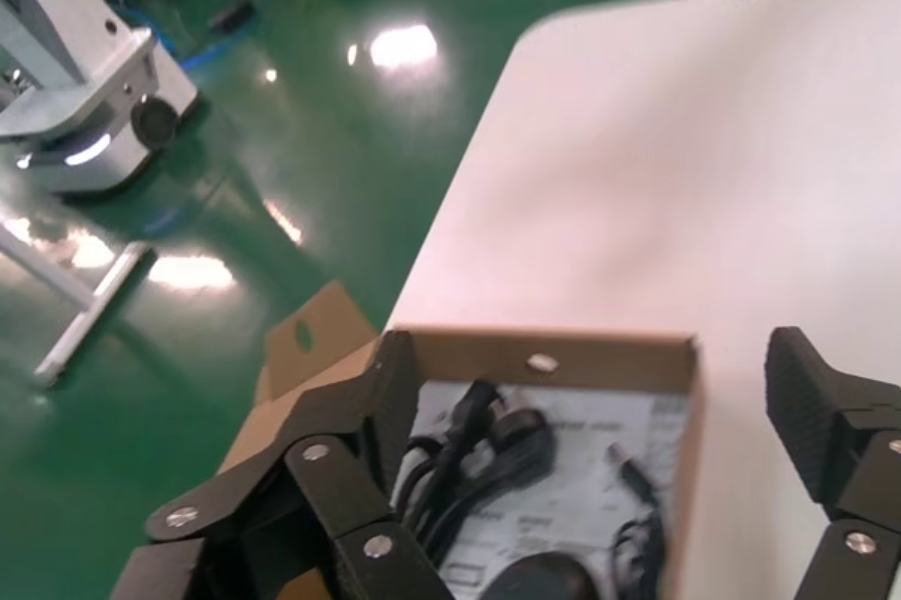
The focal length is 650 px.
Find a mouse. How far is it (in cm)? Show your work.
Pixel: (542, 594)
Opposite edges: (481, 595), (596, 591)
Apparent size = √((596 - 481)² + (595 - 591)²) = 115 px
True size ≈ 5.2 cm
Depth = focal length · true size / apparent size = 650 · 5.2 / 115 = 29.4 cm
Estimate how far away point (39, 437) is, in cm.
146.5
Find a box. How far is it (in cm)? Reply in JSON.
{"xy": [559, 358], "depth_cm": 34.9}
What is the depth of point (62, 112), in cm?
193.2
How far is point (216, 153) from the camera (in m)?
2.057
